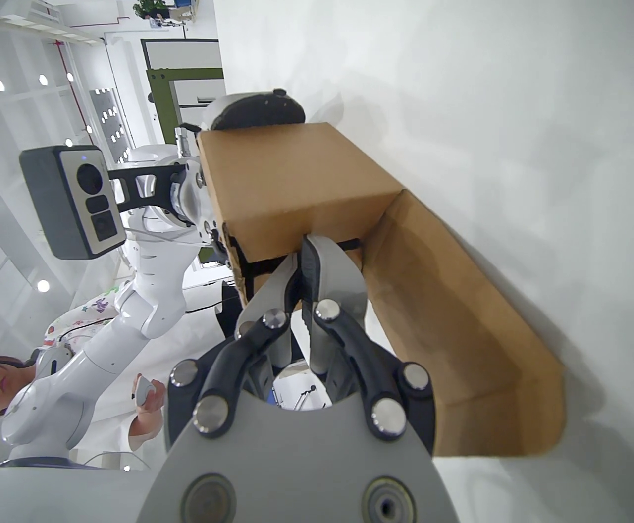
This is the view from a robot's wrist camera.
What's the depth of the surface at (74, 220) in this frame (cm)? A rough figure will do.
The surface at (74, 220) sits about 13 cm away.
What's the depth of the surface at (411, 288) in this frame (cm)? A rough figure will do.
The surface at (411, 288) sits about 12 cm away.
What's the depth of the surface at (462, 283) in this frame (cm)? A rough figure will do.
The surface at (462, 283) sits about 9 cm away.
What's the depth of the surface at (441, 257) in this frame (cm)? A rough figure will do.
The surface at (441, 257) sits about 10 cm away.
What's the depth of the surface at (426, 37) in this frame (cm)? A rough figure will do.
The surface at (426, 37) sits about 8 cm away.
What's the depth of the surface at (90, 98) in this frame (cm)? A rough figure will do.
The surface at (90, 98) sits about 501 cm away.
